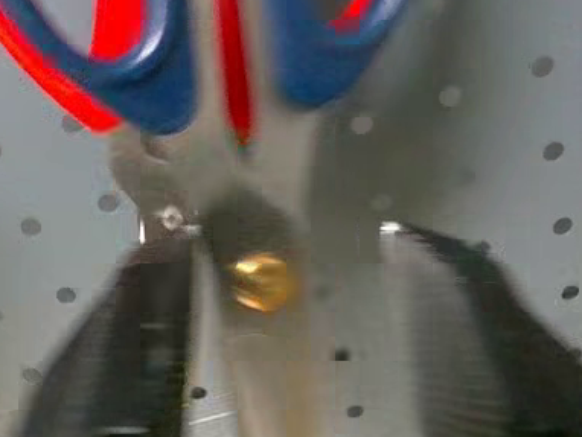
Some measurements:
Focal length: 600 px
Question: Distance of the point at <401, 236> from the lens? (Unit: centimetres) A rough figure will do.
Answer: It's 10 cm away.

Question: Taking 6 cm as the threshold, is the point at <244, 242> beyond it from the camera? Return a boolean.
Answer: True

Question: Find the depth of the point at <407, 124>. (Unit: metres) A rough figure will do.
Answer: 0.17 m or so.

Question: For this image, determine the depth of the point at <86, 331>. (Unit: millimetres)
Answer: About 74 mm from the camera.

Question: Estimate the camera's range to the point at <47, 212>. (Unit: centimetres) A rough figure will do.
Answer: I'd estimate 17 cm.

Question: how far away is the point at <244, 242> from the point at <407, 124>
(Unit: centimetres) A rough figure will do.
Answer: 8 cm or so.

